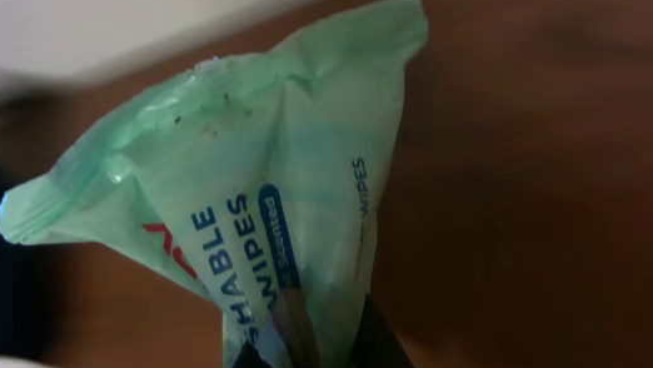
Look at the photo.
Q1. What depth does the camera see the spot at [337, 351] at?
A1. about 0.075 m

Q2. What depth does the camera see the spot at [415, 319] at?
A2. about 0.165 m

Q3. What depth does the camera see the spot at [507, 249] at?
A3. about 0.167 m

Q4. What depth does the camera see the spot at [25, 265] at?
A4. about 0.193 m

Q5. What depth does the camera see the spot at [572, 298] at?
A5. about 0.157 m

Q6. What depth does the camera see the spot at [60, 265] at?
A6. about 0.203 m

